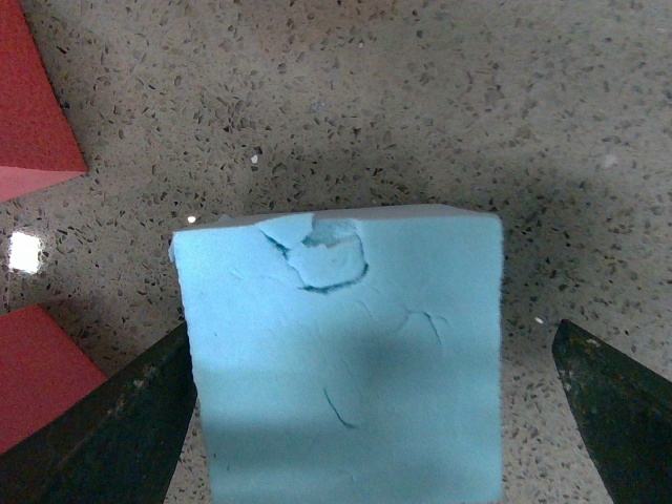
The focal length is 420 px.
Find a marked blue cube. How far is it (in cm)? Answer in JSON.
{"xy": [343, 326], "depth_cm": 7.4}
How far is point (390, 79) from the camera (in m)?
0.125
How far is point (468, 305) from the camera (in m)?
0.072
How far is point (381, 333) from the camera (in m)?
0.074
